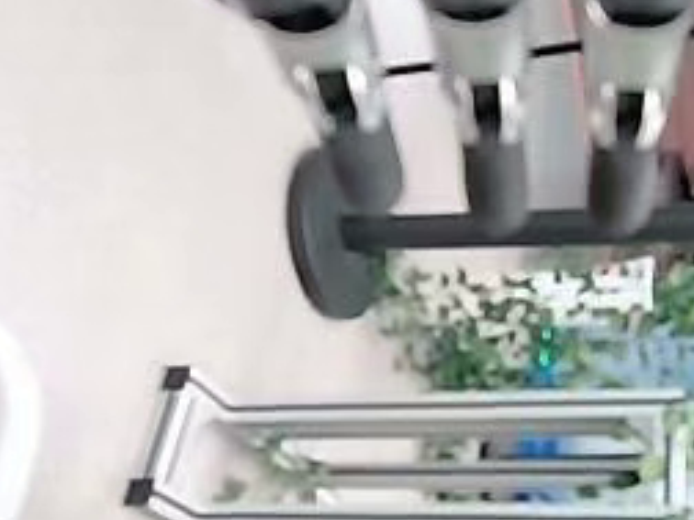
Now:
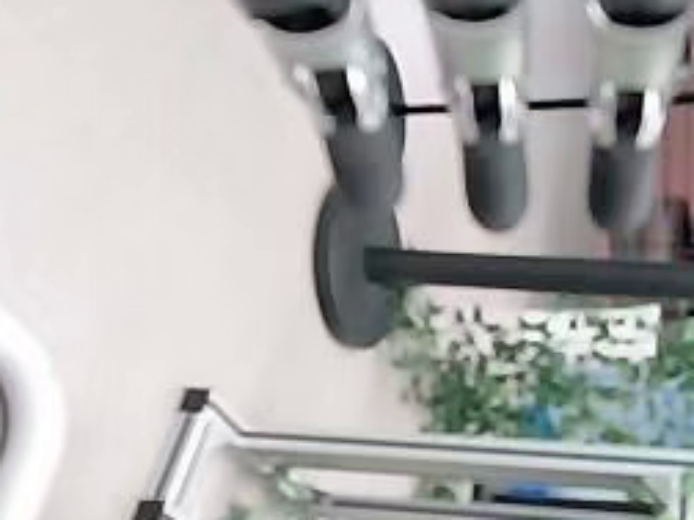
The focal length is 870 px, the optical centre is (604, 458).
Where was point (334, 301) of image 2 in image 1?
[314, 274]
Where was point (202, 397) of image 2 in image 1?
[183, 374]
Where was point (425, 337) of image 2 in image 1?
[413, 303]
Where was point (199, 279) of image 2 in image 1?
[168, 256]
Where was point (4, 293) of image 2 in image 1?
out of view
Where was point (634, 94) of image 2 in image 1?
on the gripper
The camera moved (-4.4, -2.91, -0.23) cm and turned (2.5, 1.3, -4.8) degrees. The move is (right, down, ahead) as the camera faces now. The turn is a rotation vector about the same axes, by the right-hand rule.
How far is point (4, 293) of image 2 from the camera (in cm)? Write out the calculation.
Match in image 1: out of view, so can't triangulate
Depth by eye ≈ 88.1 cm
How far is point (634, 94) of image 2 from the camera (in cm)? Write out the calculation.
Match in image 1: it moves with the camera, so can't triangulate
Depth by eye ≈ 15.7 cm
